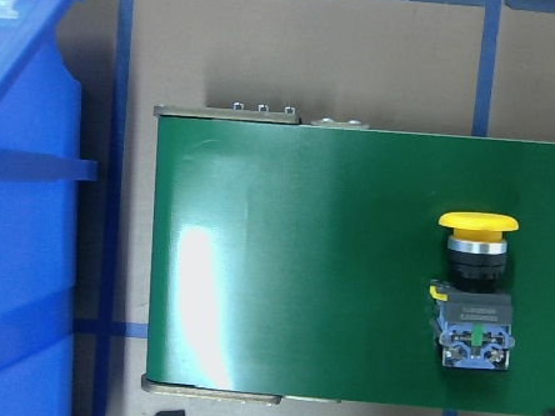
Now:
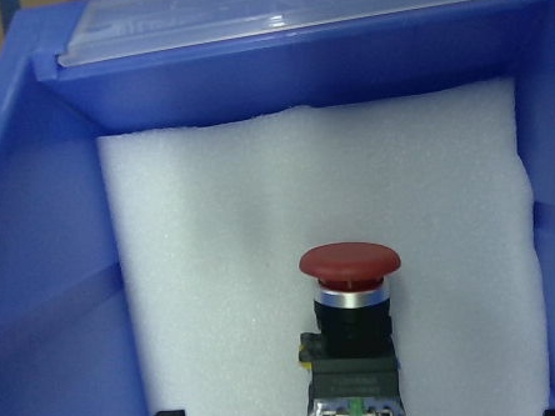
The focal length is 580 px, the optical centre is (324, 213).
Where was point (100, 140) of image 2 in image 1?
out of view
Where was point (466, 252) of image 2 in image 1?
hidden
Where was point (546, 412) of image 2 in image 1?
on the gripper
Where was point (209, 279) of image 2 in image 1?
out of view
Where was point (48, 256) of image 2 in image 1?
out of view
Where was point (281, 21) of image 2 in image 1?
out of view
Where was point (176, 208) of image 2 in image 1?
out of view
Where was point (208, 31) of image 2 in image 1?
out of view
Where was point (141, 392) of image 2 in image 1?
out of view
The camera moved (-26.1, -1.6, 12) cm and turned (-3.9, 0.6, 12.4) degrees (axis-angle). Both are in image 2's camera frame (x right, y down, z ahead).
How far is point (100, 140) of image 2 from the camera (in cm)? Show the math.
Match in image 1: out of view, so can't triangulate
Depth by eye ≈ 23.6 cm
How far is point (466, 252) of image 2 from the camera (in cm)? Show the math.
Match in image 1: hidden, so can't triangulate
Depth by eye ≈ 24.0 cm
